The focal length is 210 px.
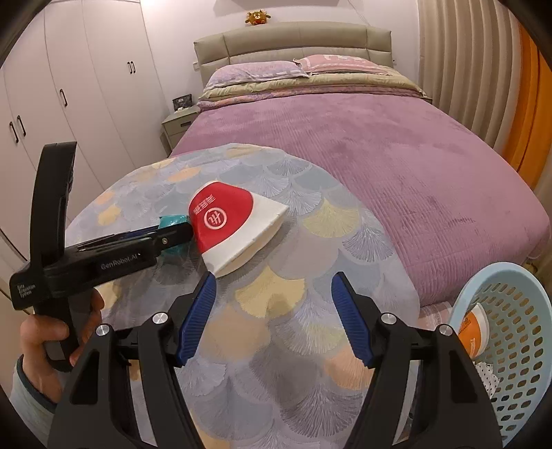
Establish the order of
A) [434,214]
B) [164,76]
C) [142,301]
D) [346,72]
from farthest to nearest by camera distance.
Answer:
[164,76] → [346,72] → [434,214] → [142,301]

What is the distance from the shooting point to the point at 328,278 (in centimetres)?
16.9

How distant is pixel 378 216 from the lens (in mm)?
453

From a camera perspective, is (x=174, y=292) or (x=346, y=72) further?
(x=346, y=72)

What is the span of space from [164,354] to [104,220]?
1.070 ft

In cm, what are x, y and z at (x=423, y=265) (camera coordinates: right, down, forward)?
(29.8, 8.1, 35.1)

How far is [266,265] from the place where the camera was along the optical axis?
186mm

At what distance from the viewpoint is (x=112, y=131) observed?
1080 mm

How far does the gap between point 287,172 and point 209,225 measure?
13.1 centimetres

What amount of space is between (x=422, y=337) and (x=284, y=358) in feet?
0.329

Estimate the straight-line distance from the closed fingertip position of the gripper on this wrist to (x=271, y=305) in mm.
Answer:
43

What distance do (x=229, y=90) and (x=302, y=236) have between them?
4.629ft

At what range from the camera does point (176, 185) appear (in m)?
0.289

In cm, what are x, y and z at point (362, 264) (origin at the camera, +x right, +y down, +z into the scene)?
(7.5, 3.4, 17.2)

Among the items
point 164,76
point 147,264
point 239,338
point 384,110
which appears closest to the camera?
point 147,264

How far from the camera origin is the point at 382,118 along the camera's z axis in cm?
85.6

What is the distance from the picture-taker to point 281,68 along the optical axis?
3.953 feet

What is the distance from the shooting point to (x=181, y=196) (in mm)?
268

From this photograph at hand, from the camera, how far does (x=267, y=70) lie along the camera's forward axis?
1.206 metres

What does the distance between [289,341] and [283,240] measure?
93mm

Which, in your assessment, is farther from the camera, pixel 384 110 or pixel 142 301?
pixel 384 110

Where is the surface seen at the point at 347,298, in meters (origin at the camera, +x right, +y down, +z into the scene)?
(0.036, 0.037, 0.098)

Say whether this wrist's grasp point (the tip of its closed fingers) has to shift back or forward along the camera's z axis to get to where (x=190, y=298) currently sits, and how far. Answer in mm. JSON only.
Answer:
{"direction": "back", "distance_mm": 36}

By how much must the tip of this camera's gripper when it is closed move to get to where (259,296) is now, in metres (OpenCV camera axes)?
(-0.015, 0.022, 0.039)

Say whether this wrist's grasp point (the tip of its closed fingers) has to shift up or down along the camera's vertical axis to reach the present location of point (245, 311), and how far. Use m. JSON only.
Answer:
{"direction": "down", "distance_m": 0.033}

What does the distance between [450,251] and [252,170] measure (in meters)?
0.447

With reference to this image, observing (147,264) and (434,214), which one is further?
(434,214)
